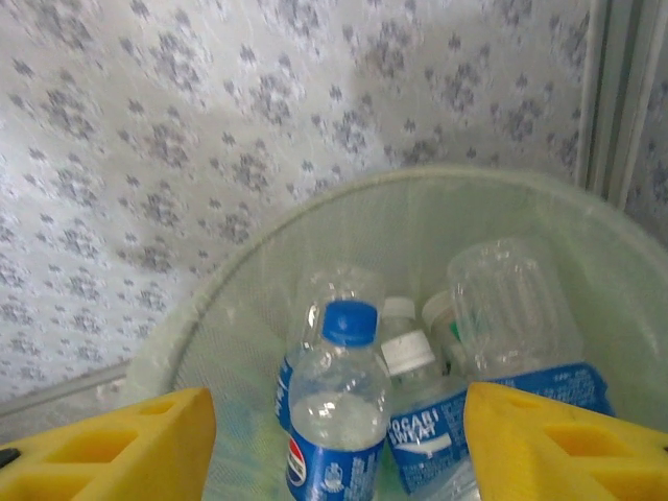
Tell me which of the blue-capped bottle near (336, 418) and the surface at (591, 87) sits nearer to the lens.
Looks like the blue-capped bottle near (336, 418).

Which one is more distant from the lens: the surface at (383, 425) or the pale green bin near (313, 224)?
Farther: the pale green bin near (313, 224)

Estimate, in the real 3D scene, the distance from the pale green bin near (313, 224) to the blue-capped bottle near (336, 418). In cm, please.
approx 13 centimetres

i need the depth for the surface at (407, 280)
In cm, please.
Its depth is about 33 centimetres.

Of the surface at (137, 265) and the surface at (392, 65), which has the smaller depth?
Should be the surface at (392, 65).

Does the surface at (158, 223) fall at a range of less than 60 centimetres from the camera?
Yes.

